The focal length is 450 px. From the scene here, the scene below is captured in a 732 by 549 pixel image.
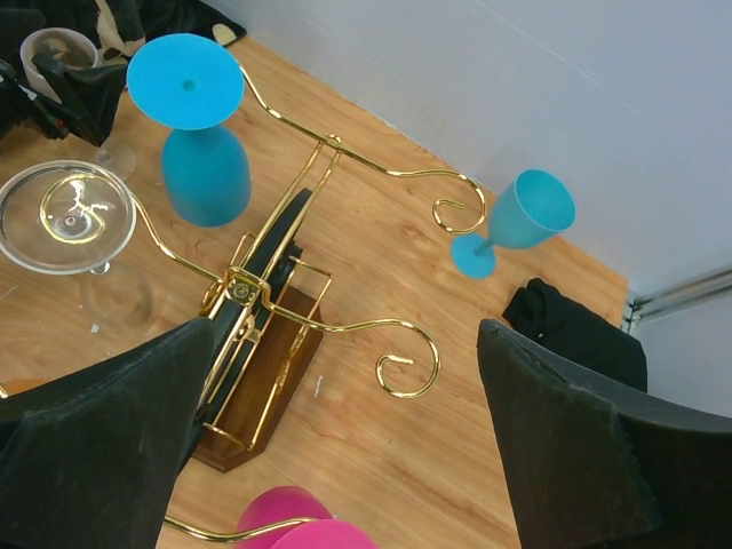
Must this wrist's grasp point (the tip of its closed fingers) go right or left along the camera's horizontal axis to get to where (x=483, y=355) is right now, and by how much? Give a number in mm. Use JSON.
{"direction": "right", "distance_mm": 46}

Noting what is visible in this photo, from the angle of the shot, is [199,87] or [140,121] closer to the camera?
[199,87]

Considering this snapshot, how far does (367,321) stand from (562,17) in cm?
41.0

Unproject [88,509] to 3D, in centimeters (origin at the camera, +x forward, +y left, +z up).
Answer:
(8.3, 5.2, -4.5)

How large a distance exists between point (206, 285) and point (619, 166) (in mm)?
552

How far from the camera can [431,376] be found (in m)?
0.55

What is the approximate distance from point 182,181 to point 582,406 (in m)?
0.37

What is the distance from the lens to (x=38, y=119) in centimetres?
36.5

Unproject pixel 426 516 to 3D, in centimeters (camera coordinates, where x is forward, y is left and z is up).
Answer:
(50.6, -7.3, -28.0)

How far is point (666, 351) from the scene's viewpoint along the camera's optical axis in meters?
0.67

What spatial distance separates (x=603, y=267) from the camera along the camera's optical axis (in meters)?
0.73

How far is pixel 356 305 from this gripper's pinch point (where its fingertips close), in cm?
42.9

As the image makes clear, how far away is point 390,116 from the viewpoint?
27.27 inches

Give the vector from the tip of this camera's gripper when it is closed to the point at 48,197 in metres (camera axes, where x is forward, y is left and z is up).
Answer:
(0.099, 0.171, 0.061)

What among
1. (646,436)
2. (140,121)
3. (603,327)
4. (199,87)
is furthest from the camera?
(603,327)

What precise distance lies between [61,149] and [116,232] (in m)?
0.38

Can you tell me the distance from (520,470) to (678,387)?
2.147 ft

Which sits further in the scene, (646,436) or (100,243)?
(100,243)

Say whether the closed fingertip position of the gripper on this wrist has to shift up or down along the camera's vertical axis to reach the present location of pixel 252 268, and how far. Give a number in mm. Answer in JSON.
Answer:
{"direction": "up", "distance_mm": 21}

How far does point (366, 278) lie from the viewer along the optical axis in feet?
1.95

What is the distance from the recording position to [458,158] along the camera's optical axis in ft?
2.29

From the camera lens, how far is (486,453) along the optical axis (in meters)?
0.56

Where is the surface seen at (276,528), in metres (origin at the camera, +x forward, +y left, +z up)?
(0.243, 0.048, -0.142)

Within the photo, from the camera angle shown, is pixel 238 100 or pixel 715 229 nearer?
pixel 238 100

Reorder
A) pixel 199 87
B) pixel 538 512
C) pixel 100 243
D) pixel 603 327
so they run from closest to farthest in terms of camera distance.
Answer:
pixel 538 512 < pixel 100 243 < pixel 199 87 < pixel 603 327

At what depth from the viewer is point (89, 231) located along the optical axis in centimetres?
25.4

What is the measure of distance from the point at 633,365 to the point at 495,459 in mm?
246
